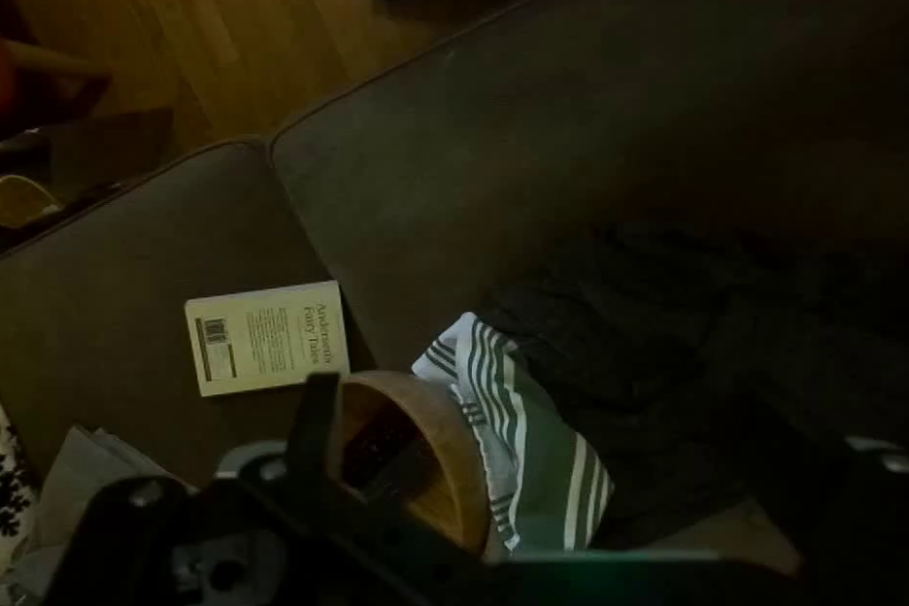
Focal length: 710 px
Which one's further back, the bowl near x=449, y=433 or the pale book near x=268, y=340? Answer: The pale book
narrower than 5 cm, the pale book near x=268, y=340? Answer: No
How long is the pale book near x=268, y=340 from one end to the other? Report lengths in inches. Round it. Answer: 8 in
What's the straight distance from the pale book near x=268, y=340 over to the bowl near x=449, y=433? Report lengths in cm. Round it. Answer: 30 cm
